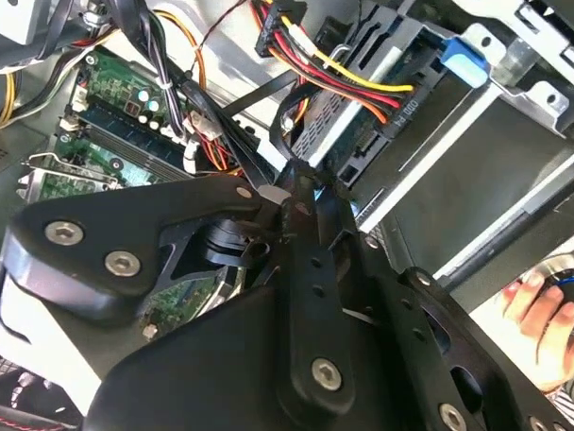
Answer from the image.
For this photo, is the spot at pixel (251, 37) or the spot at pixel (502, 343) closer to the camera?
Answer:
the spot at pixel (251, 37)
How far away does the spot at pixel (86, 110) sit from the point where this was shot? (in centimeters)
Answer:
27.0cm
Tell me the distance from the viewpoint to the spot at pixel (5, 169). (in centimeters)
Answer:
26.7cm
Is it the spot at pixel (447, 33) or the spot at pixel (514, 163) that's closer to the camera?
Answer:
the spot at pixel (447, 33)
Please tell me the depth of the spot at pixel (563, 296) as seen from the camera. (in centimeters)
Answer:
36.2cm
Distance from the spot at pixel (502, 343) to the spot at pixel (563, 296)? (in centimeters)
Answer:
8.5cm
